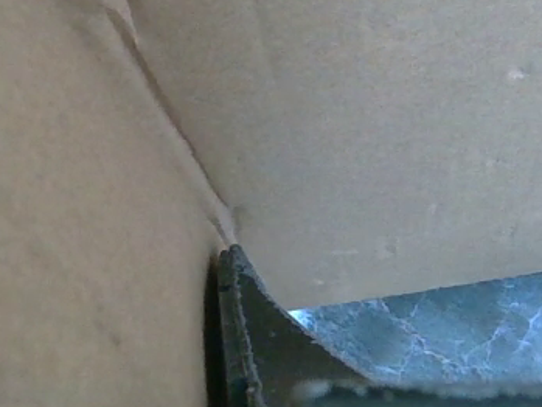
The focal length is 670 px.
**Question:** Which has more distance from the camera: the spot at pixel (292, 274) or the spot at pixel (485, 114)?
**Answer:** spot at pixel (292, 274)

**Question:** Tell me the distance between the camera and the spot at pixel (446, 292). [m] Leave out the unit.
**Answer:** 0.225

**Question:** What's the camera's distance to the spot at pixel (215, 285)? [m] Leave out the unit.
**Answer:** 0.132

